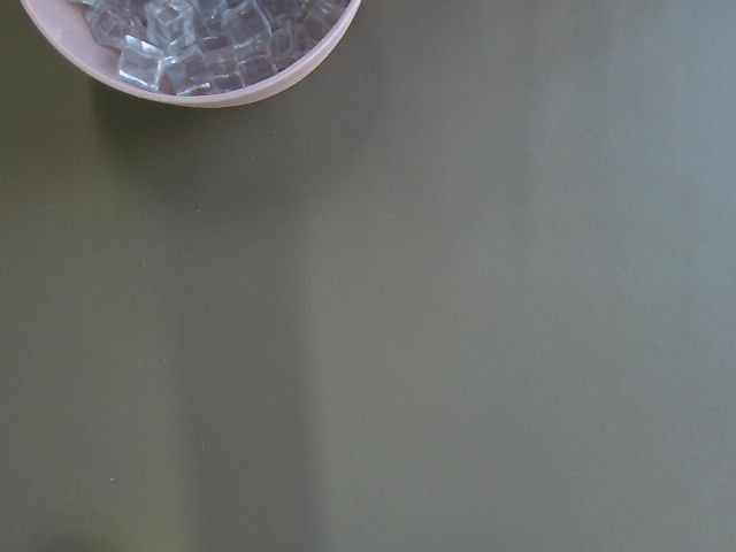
From where this photo was taken, how far away is the surface at (184, 308)? No need to be exact. Use a full sentence.
Answer:
From the lens, the surface at (184, 308) is about 38 centimetres away.
camera to the surface at (87, 513) distance pls
No need to be exact. Use a full sentence.
Answer:
The surface at (87, 513) appears at a camera distance of 38 centimetres.
I want to know how far the surface at (614, 242) is from the camera. No need to be exact. Use a full sentence.
Answer:
From where the picture was taken, the surface at (614, 242) is about 37 centimetres away.
Now find how far the surface at (614, 242) is from the surface at (547, 208). No need to be exact. Use a full sentence.
Answer:
The vector from the surface at (547, 208) to the surface at (614, 242) has a length of 5 centimetres.
Distance of the surface at (391, 351) relative to the surface at (184, 308)? No need to be exact. Use a full sentence.
Answer:
The straight-line distance between the surface at (184, 308) and the surface at (391, 351) is 15 centimetres.
Less than 24 centimetres from the camera: is that where the surface at (216, 510) is? (Y/N)
Answer:
N.
Please tell me the depth of the surface at (547, 208) as seen from the camera. No need to be exact. Use a full sentence.
Answer:
The camera is separated from the surface at (547, 208) by 37 centimetres.
